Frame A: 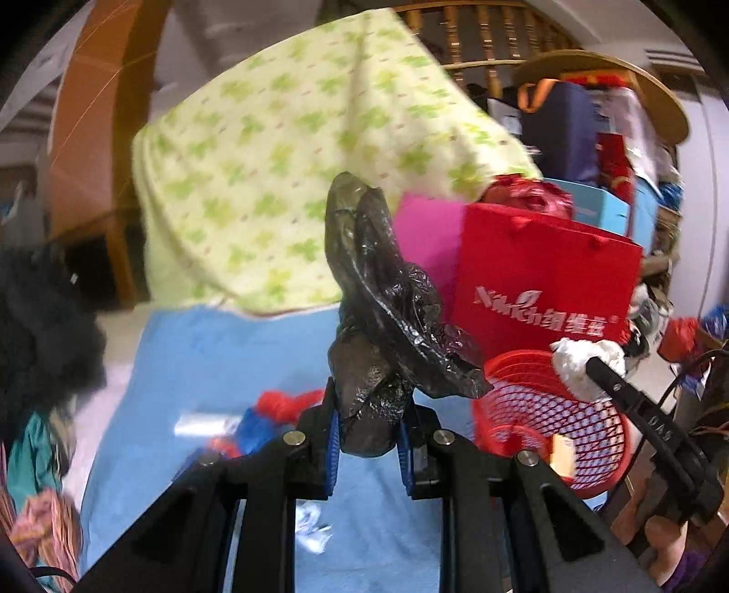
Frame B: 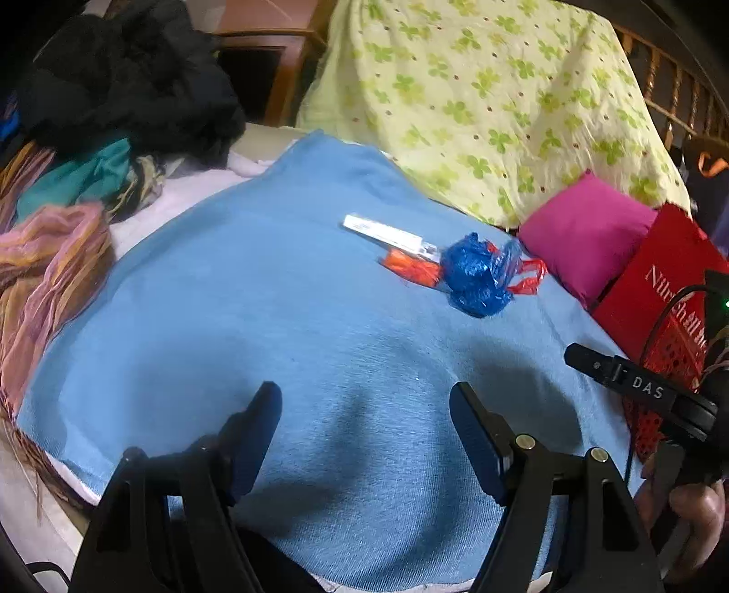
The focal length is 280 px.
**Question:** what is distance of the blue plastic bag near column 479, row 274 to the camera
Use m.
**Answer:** The blue plastic bag near column 479, row 274 sits 0.282 m from the camera.

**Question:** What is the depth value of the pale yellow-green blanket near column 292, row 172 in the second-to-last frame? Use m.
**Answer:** The pale yellow-green blanket near column 292, row 172 in the second-to-last frame has a depth from the camera of 0.953 m.

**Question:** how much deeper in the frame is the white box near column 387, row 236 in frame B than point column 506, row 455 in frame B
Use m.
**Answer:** From the camera, the white box near column 387, row 236 in frame B is more distant than point column 506, row 455 in frame B by 0.285 m.

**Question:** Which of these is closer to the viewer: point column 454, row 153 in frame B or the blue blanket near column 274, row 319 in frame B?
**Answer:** Measured from the camera, the closer of point column 454, row 153 in frame B and the blue blanket near column 274, row 319 in frame B is the blue blanket near column 274, row 319 in frame B.

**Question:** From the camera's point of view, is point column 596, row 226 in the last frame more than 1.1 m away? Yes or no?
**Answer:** no

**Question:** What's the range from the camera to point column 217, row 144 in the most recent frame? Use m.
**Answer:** Looking through the camera, point column 217, row 144 in the most recent frame is about 0.456 m away.

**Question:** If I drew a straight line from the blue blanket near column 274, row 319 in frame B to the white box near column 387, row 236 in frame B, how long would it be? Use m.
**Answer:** The vector from the blue blanket near column 274, row 319 in frame B to the white box near column 387, row 236 in frame B has a length of 0.204 m.

